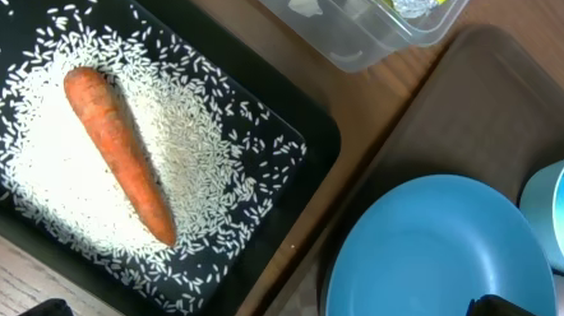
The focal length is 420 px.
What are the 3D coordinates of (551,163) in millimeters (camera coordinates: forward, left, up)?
(414, -265, -6)

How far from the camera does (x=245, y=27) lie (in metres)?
0.332

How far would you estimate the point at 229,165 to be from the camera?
1.017 feet

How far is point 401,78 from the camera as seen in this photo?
1.229 feet

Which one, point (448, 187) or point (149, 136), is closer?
point (149, 136)

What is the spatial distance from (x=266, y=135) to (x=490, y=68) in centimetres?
23.8

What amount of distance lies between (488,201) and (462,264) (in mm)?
63

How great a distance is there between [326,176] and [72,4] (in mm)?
225

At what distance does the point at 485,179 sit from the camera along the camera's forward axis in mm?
385

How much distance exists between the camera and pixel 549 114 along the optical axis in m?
0.422

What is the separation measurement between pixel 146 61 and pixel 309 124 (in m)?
0.129

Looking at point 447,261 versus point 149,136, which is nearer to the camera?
point 149,136

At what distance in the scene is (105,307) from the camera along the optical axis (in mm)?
268

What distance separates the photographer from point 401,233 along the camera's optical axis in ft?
1.131

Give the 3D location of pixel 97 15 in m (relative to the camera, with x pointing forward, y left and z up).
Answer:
(0.294, 0.132, 0.101)

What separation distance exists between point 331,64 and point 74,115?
20.4cm

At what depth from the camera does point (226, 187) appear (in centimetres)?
30.7

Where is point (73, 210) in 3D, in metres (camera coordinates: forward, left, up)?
(0.271, 0.140, -0.036)

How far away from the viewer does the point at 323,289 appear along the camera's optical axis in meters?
0.290

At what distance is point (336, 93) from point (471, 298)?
211mm

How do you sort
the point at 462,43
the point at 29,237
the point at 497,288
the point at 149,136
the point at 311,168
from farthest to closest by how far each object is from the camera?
the point at 462,43 > the point at 497,288 > the point at 311,168 > the point at 149,136 > the point at 29,237

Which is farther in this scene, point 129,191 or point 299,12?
point 299,12

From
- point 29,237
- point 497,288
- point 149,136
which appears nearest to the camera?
point 29,237
